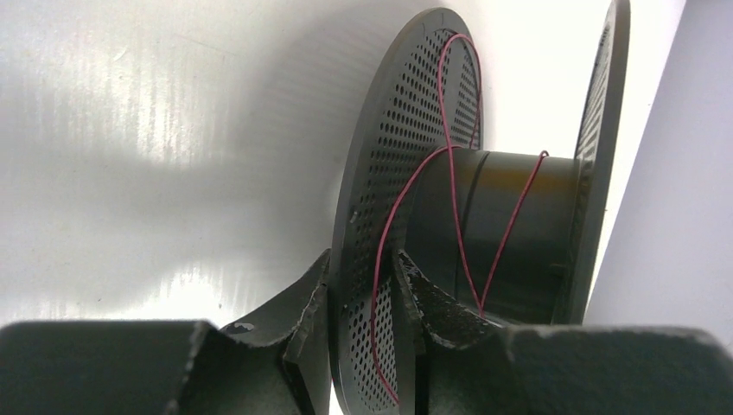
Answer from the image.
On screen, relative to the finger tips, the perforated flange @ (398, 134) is higher.
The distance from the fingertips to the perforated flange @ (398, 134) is 53 millimetres.
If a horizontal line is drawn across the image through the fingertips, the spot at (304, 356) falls below it.
